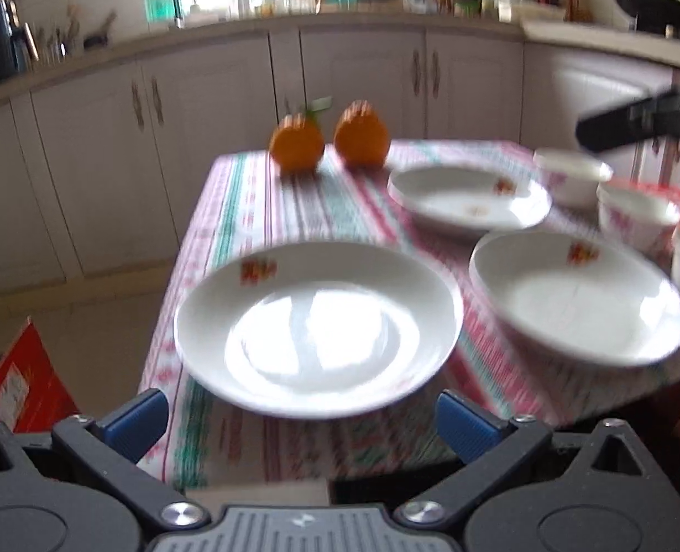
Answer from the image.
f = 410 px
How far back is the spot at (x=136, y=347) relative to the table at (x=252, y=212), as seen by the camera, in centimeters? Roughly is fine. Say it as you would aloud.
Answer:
sixty-six centimetres
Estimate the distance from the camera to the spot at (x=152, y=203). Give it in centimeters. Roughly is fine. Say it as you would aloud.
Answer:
one hundred twenty centimetres
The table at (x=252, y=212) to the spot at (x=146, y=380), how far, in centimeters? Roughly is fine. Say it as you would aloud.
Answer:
twenty-seven centimetres
